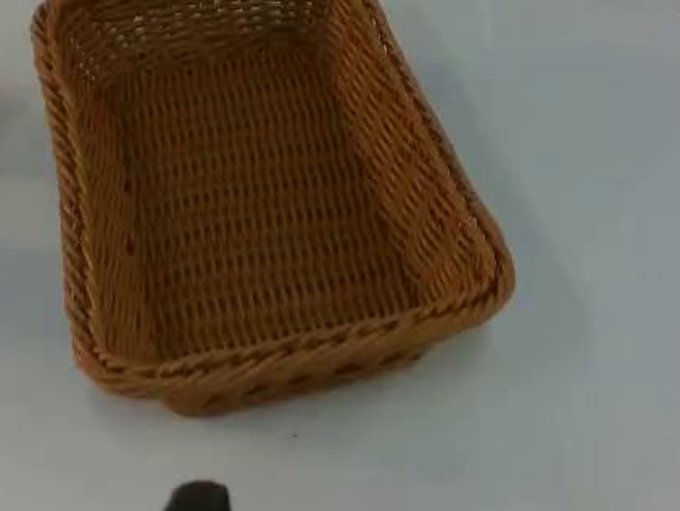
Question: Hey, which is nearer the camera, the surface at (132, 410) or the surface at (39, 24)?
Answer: The surface at (132, 410).

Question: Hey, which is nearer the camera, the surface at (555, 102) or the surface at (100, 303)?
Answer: The surface at (100, 303).

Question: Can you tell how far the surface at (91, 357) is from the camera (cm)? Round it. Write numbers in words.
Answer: Thirty-nine centimetres.

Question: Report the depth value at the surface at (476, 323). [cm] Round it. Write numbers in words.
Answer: Forty-one centimetres.

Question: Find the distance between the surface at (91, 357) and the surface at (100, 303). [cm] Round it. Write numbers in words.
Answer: Three centimetres.

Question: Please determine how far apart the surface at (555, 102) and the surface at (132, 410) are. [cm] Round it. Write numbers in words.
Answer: Thirty-two centimetres.

